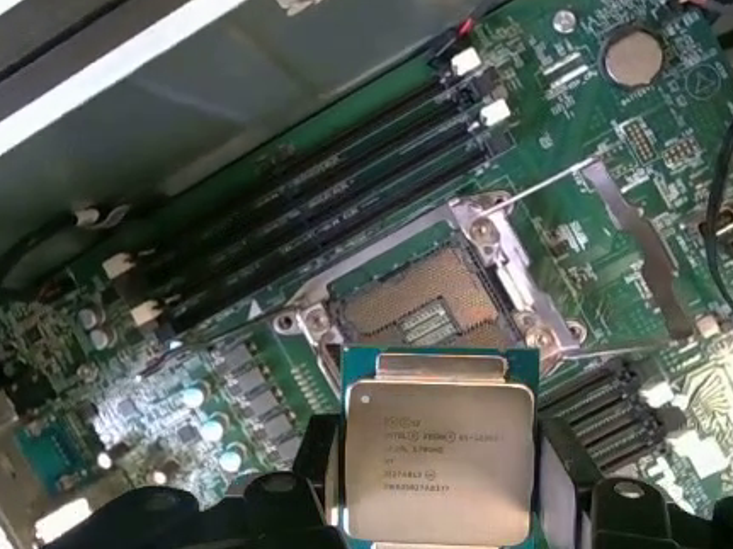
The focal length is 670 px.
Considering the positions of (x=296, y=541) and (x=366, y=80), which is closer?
(x=296, y=541)

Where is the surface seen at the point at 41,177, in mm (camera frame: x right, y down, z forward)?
(-88, -27, 183)

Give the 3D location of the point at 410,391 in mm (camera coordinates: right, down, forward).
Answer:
(9, 24, 139)

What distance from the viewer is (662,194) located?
0.808 ft

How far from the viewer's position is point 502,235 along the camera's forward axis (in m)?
0.241

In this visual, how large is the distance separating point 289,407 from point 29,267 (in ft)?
0.367

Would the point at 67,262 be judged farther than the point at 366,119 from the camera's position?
Yes

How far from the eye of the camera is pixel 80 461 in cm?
28.4

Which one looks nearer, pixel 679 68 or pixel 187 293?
pixel 679 68

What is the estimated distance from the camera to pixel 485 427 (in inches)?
5.41

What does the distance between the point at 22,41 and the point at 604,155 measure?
0.662 feet

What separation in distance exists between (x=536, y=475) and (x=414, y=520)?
27 mm

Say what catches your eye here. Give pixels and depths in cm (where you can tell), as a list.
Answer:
- cpu [434, 458]: 13.8 cm
- socket [431, 289]: 25.3 cm
- thin lever [546, 182]

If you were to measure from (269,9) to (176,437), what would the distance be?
0.632ft

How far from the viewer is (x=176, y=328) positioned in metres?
0.270

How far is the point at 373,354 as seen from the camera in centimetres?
14.9

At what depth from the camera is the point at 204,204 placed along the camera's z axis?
268mm

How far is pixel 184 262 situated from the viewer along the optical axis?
0.268 metres
